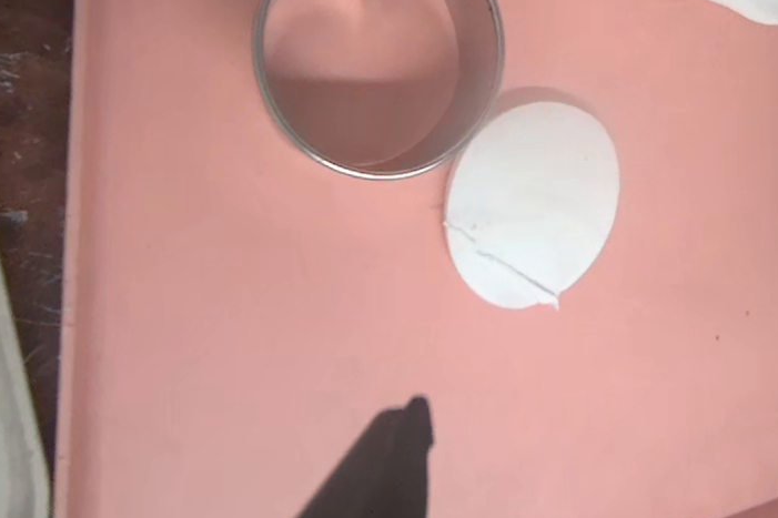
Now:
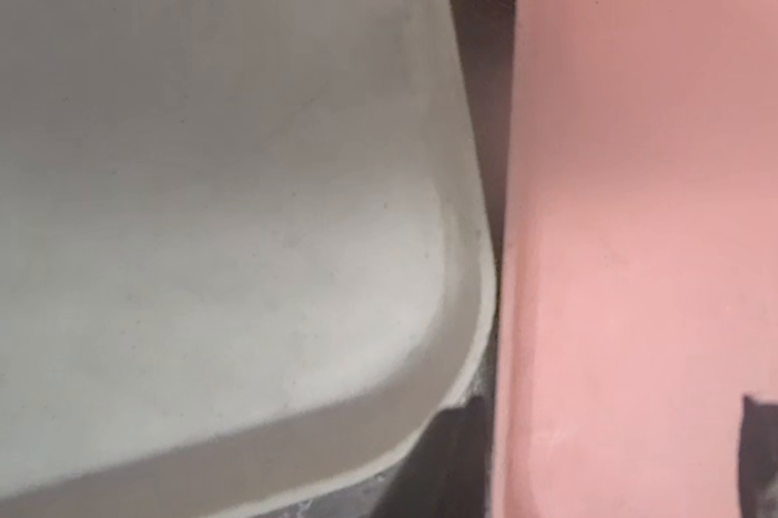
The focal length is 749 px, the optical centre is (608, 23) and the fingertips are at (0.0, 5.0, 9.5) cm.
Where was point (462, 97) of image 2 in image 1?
[15, 346]
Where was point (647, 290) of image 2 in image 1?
[201, 466]
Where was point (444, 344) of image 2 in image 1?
out of view
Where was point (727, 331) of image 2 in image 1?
[277, 483]
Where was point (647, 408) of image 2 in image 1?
out of view
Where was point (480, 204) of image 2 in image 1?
[32, 429]
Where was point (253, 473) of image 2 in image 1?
out of view
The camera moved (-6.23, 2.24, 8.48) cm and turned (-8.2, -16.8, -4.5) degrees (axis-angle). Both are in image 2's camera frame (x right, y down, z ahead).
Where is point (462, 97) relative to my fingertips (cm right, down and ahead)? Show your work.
Match in image 1: (15, 346)
Lens distortion: small
With the camera's turn undone = (15, 346) rotated by (8.2, 16.8, 4.5) degrees = (313, 156)
Parallax in x = 313 - 462 = -149 px
Pixels from centre = 313 - 608 = -295 px
Depth = (focal length * move right - pixels from centre * move ahead) / parallax = (749 * (-6.23) - (-295) * 8.48) / (-149) = (-4666.27 - (-2501.6)) / (-149) = -2164.67 / (-149) = 14.5 cm
Right of the camera: about -2.9 cm
Down from the camera: about 1.3 cm
From the fingertips = (right, down, depth) - fingertips = (-2.9, 1.3, 14.5) - (0.0, 5.0, 9.5) = (-2.9, -3.7, 5.0) cm
Would the fingertips close on that exact spot? no
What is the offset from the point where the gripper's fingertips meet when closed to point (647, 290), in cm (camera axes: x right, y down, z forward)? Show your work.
Match in image 1: (201, 466)
Lens distortion: small
With the camera's turn undone = (201, 466) rotated by (8.2, 16.8, 4.5) degrees = (445, 276)
Parallax in x = 445 - 647 = -202 px
Pixels from centre = 445 - 608 = -163 px
Depth = (focal length * move right - pixels from centre * move ahead) / parallax = (749 * (-6.23) - (-163) * 8.48) / (-202) = (-4666.27 - (-1382.24)) / (-202) = -3284.03 / (-202) = 16.3 cm
Right of the camera: about 0.8 cm
Down from the camera: about 5.4 cm
From the fingertips = (right, down, depth) - fingertips = (0.8, 5.4, 16.3) - (0.0, 5.0, 9.5) = (0.8, 0.4, 6.8) cm
Would the fingertips close on that exact spot? no
